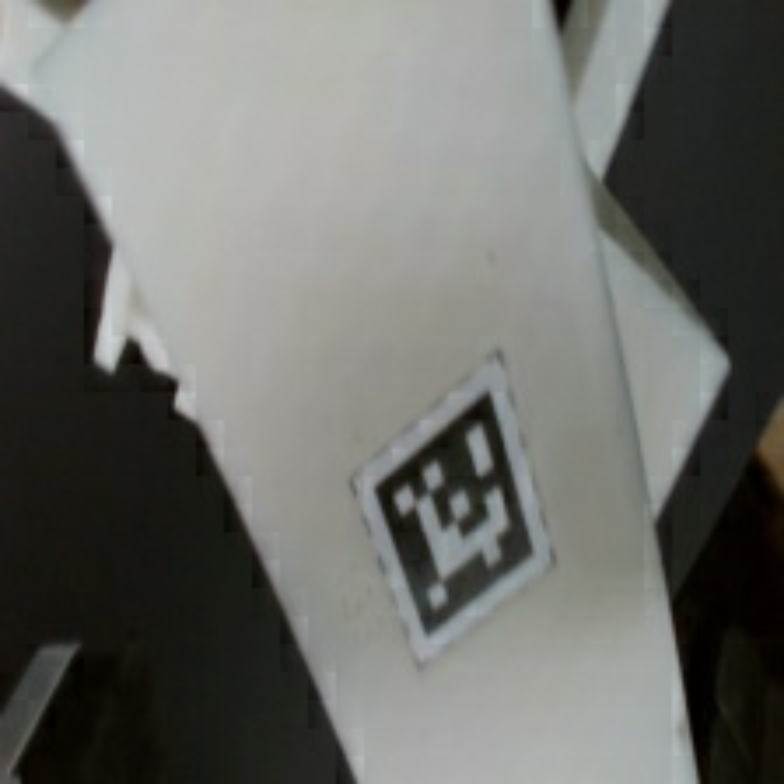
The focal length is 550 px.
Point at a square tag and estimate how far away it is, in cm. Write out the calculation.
Location: (449, 509)
Opposite edges: (376, 539), (531, 483)
Apparent span = sqrt((531 - 376)^2 + (539 - 483)^2) = 165 px
Physical span: about 2.4 cm
Distance = focal length * physical span / apparent span = 550 * 2.4 / 165 = 8.0 cm
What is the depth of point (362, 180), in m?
0.071
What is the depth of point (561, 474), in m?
0.086
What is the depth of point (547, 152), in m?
0.073
